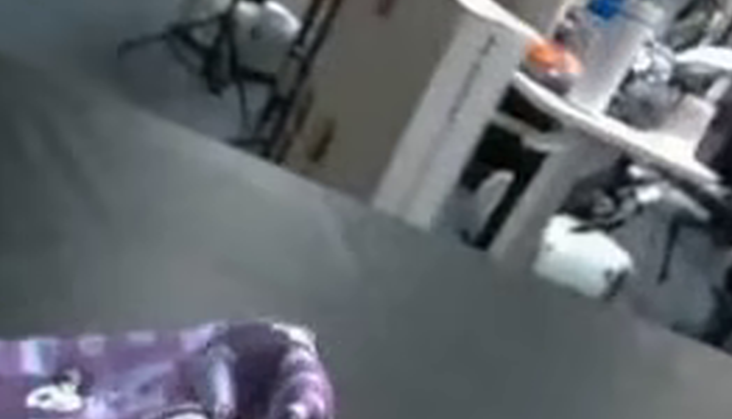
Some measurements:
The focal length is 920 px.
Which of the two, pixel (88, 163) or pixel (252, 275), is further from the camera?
pixel (88, 163)
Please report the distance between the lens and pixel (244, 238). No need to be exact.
23in
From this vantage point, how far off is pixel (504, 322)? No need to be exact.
23in
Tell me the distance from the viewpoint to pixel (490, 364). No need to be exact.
21in
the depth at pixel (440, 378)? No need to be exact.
19in
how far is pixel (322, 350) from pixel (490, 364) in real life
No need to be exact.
4in
